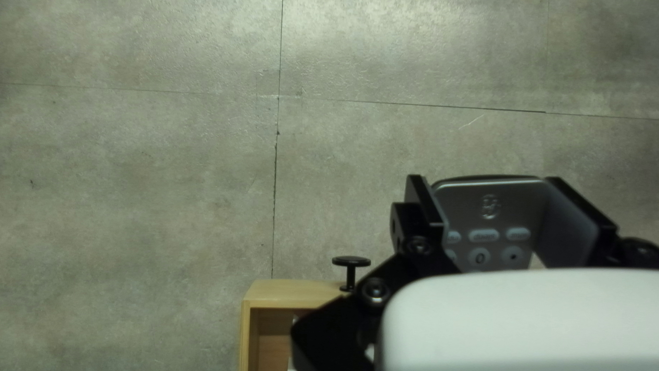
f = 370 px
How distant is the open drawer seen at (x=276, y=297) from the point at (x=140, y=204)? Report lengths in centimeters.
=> Approx. 22.4cm.
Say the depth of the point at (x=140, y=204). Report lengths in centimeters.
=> Approx. 39.8cm.
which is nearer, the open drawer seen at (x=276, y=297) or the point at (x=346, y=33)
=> The open drawer seen at (x=276, y=297).
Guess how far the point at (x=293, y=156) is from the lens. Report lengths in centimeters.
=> Approx. 41.0cm.
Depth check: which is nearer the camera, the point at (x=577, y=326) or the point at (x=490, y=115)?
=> The point at (x=577, y=326).
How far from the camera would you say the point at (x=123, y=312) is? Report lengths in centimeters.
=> Approx. 39.5cm.
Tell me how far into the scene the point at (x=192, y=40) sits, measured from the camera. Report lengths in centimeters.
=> Approx. 40.4cm.
